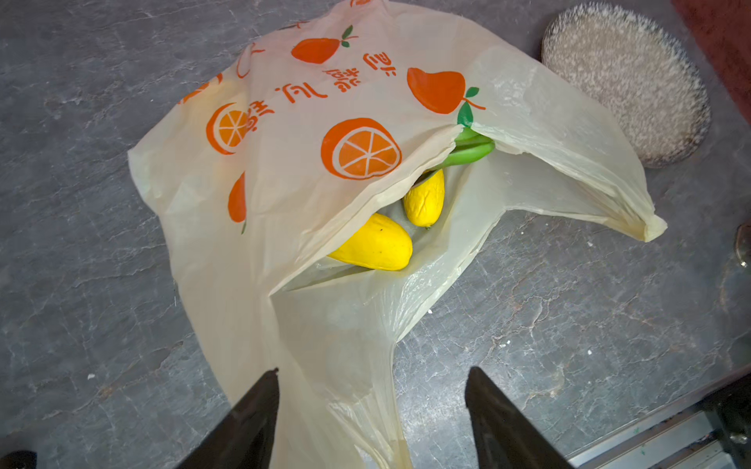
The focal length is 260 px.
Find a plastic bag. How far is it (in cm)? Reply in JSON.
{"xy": [303, 140], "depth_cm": 17.9}
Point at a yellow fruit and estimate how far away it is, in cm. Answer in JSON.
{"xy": [423, 199], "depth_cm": 28.1}
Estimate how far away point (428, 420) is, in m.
0.268
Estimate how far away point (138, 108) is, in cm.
31.0
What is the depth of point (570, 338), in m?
0.308
